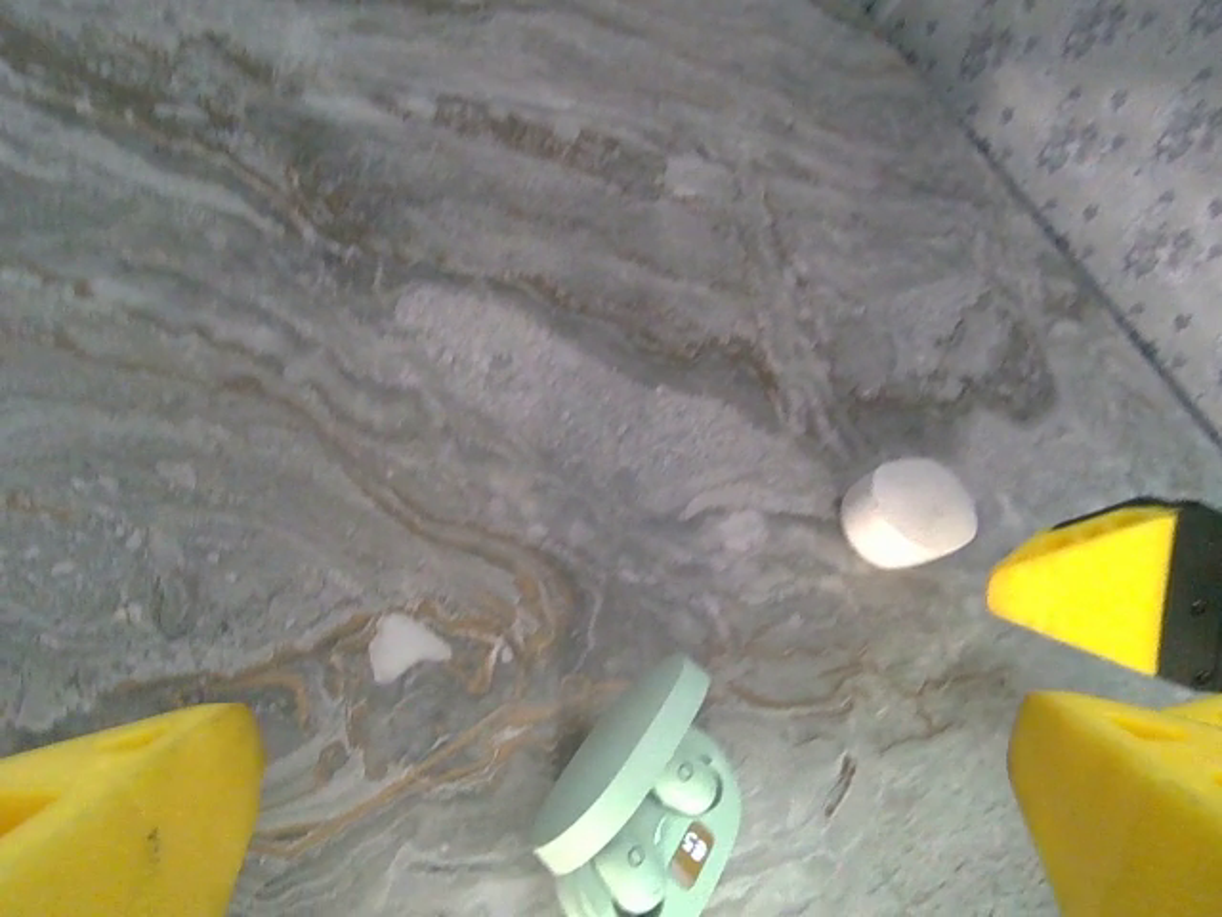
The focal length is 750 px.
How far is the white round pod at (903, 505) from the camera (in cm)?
29.7
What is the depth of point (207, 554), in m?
0.193
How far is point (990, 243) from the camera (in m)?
0.527
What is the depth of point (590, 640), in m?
0.230
